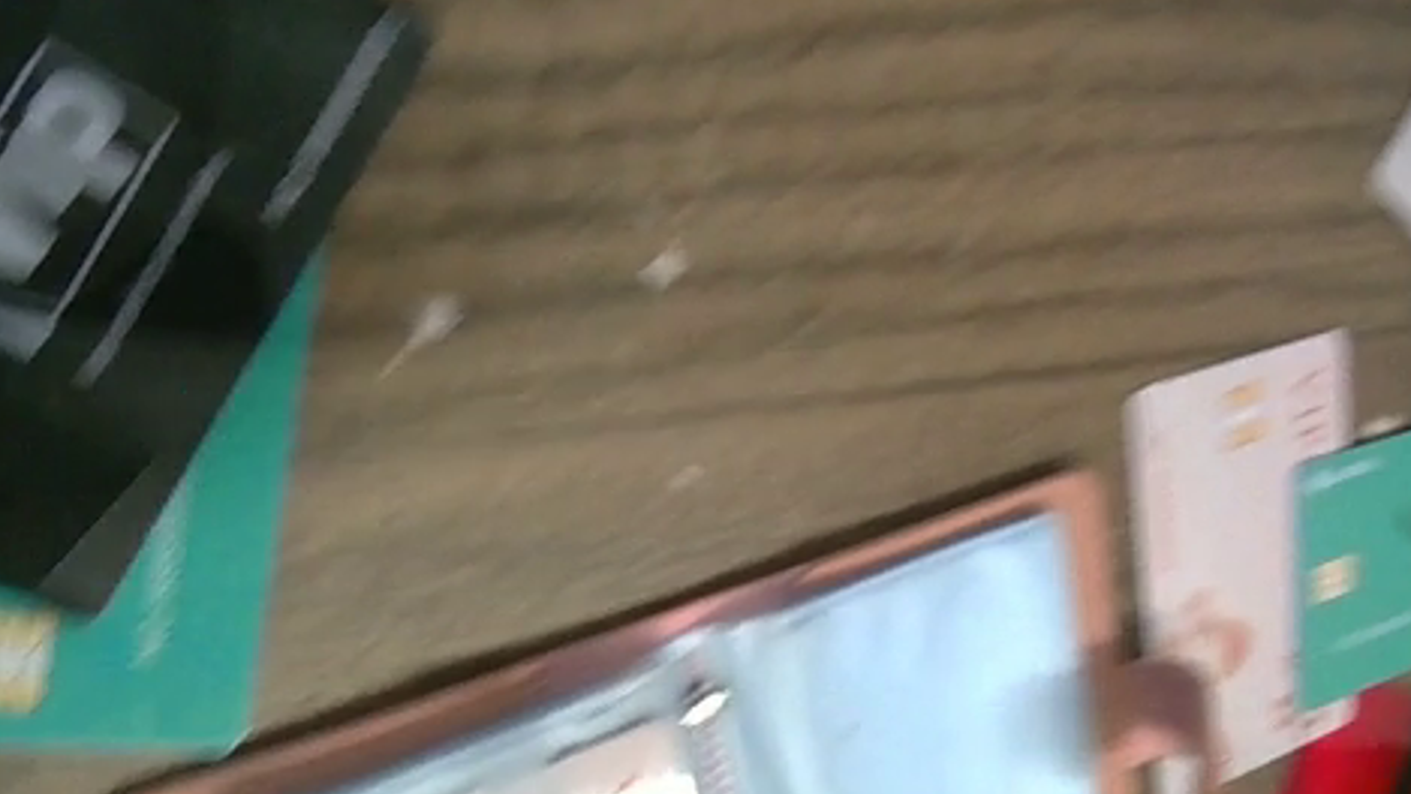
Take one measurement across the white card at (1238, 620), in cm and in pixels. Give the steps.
Actual span ≈ 8.4 cm
Opposite edges: (1238, 362), (1238, 774)
Span in pixels = 774 - 362 = 412 px
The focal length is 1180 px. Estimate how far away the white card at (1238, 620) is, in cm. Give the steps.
Distance from the camera = focal length * actual span / span in pixels = 1180 * 8.4 / 412 = 24.1 cm
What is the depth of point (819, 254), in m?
0.18
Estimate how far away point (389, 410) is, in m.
0.15
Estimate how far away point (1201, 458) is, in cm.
21.8
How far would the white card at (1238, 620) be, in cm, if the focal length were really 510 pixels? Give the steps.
Distance from the camera = focal length * actual span / span in pixels = 510 * 8.4 / 412 = 10.4 cm
